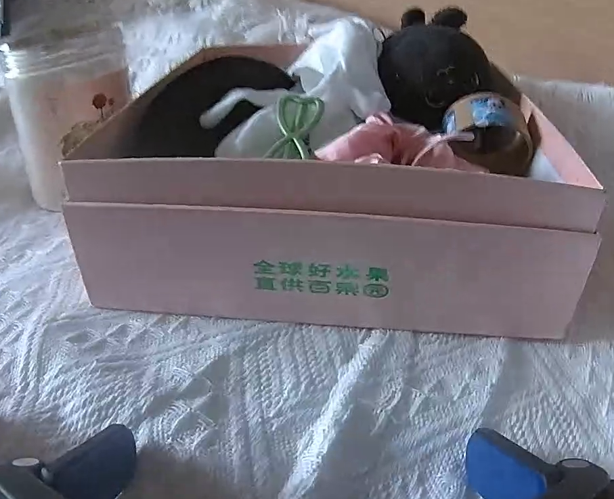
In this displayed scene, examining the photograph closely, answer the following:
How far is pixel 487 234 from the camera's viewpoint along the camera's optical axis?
0.537 feet

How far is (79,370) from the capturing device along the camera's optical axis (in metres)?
0.170

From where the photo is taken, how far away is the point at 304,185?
162 millimetres

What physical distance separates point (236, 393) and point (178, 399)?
20mm

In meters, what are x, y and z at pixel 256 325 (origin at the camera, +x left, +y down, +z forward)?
(0.019, 0.029, 0.193)

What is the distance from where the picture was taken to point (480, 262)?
17.0cm

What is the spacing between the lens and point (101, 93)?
24.9 centimetres

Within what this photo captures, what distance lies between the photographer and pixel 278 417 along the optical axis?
0.158m

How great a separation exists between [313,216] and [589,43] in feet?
0.896

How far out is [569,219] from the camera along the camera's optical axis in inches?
6.23

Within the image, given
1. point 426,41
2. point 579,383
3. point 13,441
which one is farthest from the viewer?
point 426,41

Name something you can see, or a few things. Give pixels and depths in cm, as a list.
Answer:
- pink box (328,269): 17.7 cm
- black plush toy (436,62): 24.1 cm

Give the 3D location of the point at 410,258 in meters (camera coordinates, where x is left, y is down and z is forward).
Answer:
(-0.036, 0.003, 0.172)

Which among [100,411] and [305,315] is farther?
[305,315]

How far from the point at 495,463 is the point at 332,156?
5.17 inches

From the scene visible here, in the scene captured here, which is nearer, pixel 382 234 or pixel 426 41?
pixel 382 234

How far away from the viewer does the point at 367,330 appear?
0.192m

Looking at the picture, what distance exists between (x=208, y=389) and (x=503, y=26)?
319 mm
